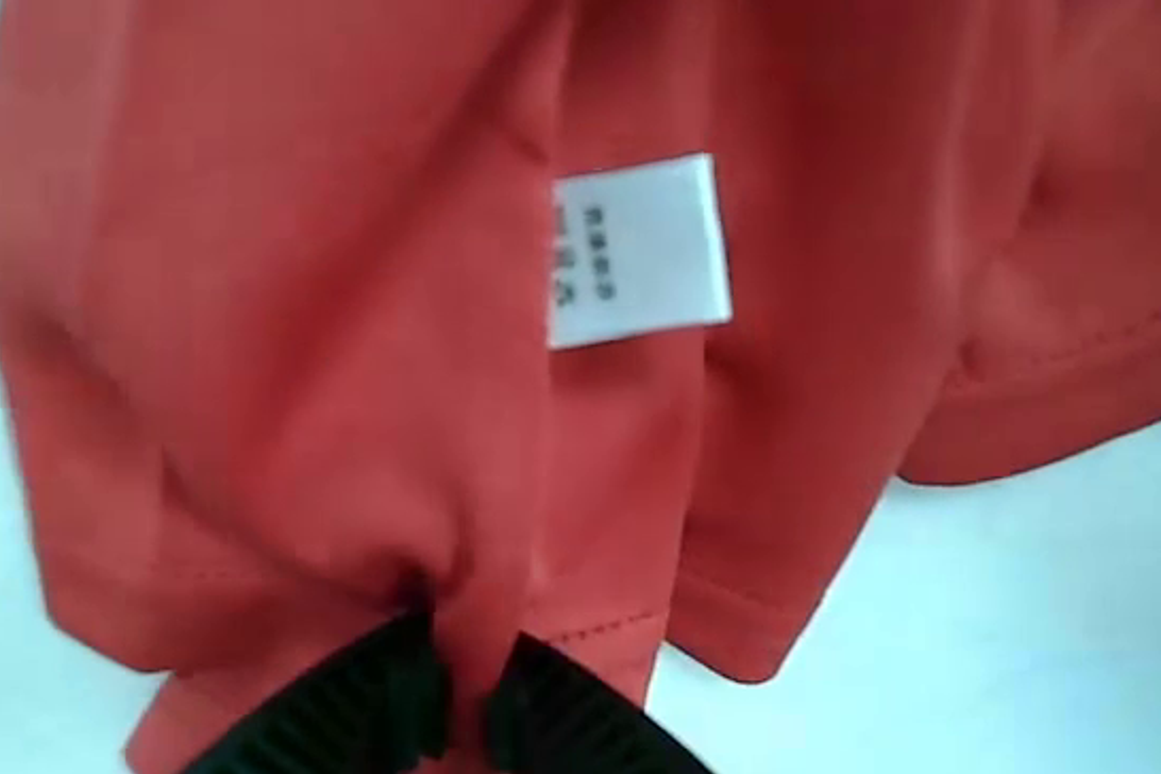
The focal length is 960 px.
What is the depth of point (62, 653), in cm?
16.3
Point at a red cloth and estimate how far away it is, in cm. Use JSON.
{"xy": [303, 424], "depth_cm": 13.4}
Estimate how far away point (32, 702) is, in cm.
16.7
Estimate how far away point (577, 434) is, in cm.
13.8
